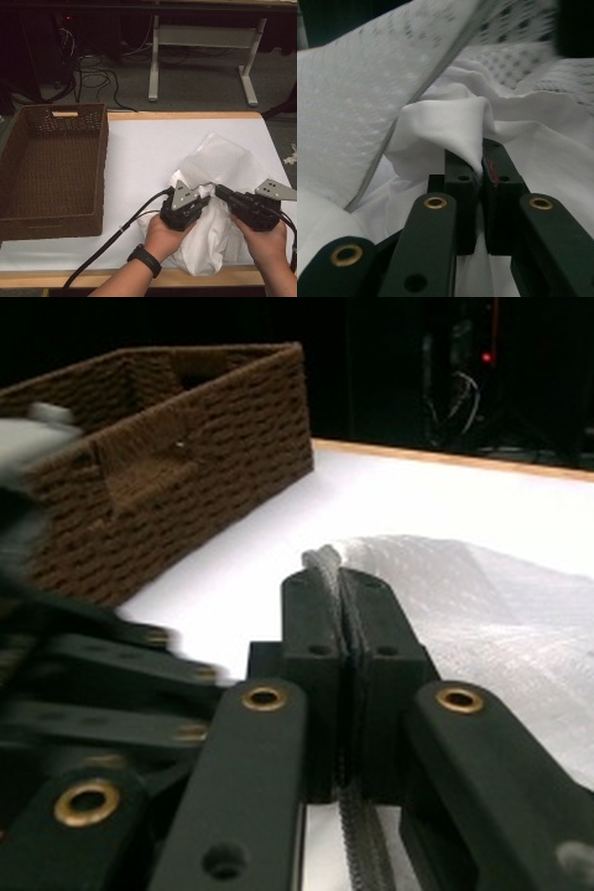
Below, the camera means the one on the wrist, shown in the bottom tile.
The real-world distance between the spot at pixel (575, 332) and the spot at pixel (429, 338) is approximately 0.448 metres.
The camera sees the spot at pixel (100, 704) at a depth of 0.154 metres.
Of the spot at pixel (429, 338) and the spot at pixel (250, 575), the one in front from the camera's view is the spot at pixel (250, 575).
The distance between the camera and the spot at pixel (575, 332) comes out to 1.425 metres.
